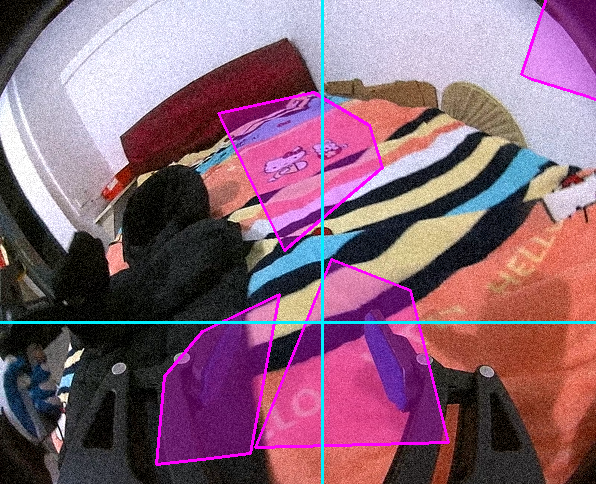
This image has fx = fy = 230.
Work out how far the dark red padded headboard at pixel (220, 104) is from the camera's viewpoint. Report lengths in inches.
48.3 inches.

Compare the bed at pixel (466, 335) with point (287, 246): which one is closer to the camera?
the bed at pixel (466, 335)

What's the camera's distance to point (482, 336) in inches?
Roughly 4.8 inches from the viewpoint.

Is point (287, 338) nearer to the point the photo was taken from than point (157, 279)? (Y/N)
Y

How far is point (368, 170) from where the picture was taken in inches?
15.5 inches.

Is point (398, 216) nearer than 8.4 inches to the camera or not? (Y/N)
N

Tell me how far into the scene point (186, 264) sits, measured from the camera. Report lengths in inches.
11.6 inches.

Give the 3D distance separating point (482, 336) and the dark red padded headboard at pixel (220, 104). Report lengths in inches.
It's about 66.4 inches.

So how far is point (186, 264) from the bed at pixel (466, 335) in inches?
Around 13.2 inches, point to point.

